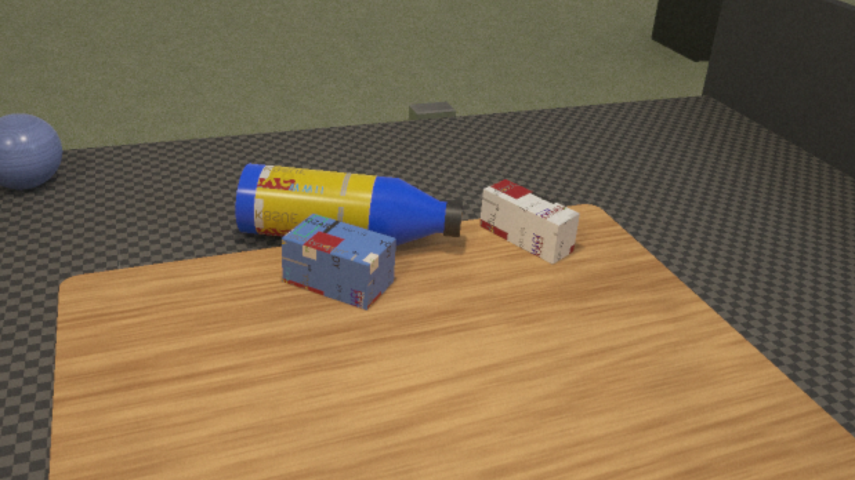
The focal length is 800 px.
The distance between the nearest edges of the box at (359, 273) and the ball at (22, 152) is 251 mm.
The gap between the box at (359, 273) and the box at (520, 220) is 115 mm.
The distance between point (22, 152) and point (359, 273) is 325 mm.
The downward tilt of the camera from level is 32 deg.
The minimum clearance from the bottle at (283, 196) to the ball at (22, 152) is 180 mm.
